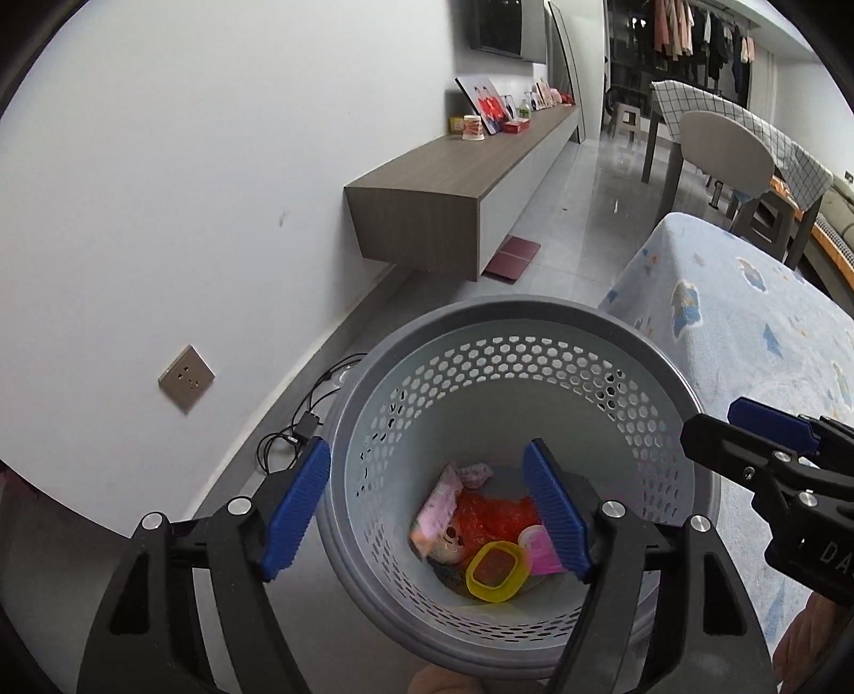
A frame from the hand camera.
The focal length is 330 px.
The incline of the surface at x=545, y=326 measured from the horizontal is 80°.
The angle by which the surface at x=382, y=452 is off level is 83°.
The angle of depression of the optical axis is 48°.
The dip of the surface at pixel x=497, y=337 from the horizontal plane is 81°.
